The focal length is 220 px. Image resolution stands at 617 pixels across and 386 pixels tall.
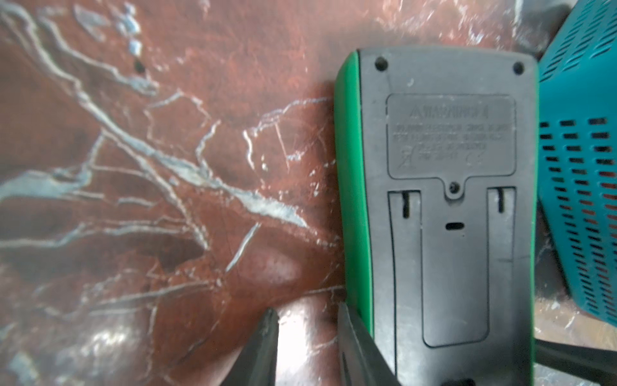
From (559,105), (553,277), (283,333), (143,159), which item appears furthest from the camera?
(553,277)

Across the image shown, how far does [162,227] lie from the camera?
0.08 m

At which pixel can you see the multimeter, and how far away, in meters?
(443, 200), 0.086 meters

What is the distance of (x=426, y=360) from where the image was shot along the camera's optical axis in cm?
8.6

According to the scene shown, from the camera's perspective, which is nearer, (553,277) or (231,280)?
(231,280)

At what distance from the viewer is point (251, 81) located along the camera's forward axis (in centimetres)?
9.0

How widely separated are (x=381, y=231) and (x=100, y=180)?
0.10 metres

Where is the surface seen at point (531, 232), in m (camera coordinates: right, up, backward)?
(0.094, -0.016, -0.091)

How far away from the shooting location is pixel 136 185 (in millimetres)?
75

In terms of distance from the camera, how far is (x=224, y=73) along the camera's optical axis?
8.5 cm

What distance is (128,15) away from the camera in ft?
0.23

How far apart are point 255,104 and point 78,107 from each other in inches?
2.20

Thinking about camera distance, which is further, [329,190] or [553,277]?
[553,277]

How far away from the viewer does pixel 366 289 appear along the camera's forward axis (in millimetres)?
84

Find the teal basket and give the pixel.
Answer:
(581,100)

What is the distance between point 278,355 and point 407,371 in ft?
0.18

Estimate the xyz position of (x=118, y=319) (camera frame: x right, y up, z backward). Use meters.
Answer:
(-0.065, -0.041, -0.074)

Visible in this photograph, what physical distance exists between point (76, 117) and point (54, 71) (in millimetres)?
13

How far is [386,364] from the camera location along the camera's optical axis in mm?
63
